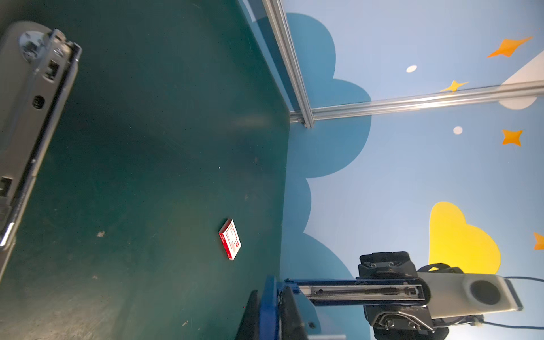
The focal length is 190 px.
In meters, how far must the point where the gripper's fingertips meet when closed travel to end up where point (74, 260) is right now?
0.184

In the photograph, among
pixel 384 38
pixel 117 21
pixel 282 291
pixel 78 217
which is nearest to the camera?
pixel 282 291

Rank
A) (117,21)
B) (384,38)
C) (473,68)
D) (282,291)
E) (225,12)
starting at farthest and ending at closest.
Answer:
1. (473,68)
2. (384,38)
3. (225,12)
4. (117,21)
5. (282,291)

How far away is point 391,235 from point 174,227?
68.7 cm

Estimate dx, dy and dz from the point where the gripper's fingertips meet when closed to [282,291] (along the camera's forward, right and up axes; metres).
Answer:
(0.002, 0.008, 0.002)

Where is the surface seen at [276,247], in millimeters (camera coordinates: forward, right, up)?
(685, 29, -200)

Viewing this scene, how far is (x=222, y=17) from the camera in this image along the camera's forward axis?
352 mm

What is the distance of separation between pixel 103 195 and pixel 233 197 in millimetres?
238

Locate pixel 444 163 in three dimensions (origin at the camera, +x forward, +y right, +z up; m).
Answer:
(0.628, 0.582, 0.077)

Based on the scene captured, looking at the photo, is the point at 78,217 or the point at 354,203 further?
the point at 354,203

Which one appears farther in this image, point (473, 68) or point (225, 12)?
point (473, 68)

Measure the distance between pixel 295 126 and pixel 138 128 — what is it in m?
0.687

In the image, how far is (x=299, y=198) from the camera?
2.548 feet

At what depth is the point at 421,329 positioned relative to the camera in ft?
0.653

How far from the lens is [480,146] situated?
60.1cm

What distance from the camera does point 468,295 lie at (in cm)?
20.7

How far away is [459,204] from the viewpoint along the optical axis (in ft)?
1.968

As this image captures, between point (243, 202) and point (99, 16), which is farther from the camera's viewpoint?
point (243, 202)

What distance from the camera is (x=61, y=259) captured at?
0.158 m

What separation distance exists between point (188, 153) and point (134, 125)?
0.083 meters

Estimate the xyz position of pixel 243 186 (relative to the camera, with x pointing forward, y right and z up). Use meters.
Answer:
(0.445, -0.058, 0.003)

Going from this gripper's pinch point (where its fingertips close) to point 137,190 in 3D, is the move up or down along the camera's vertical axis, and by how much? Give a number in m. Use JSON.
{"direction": "up", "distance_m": 0.048}

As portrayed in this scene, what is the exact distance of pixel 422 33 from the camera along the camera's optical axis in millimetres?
451

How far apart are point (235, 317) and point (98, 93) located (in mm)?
446

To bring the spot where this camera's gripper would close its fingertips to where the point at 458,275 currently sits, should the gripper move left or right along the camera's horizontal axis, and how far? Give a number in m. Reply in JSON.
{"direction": "right", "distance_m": 0.225}

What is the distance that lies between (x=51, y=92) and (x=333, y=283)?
0.256 meters

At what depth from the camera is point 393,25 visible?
1.446 feet
